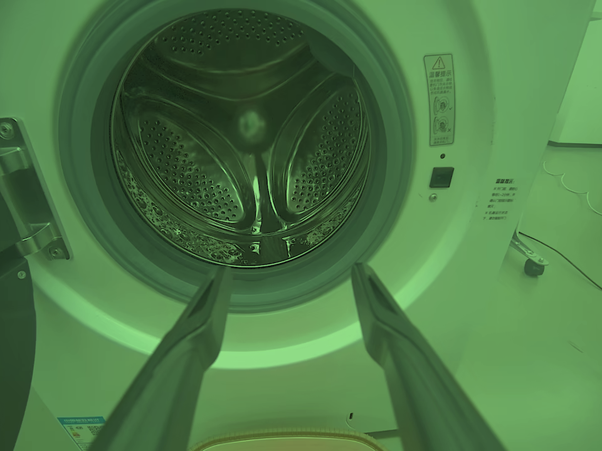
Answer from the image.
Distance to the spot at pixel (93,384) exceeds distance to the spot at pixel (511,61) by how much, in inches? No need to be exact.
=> 4 in
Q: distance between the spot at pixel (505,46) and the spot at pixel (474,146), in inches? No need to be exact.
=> 3 in
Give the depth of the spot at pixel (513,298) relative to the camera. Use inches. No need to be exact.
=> 34 in
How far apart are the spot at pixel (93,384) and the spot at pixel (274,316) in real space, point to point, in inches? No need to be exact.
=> 9 in
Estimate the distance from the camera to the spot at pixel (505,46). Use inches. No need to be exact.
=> 9 in
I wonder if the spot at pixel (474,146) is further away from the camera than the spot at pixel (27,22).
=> yes
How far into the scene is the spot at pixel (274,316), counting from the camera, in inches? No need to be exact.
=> 14 in
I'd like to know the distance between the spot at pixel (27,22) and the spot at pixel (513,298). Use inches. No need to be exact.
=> 42 in
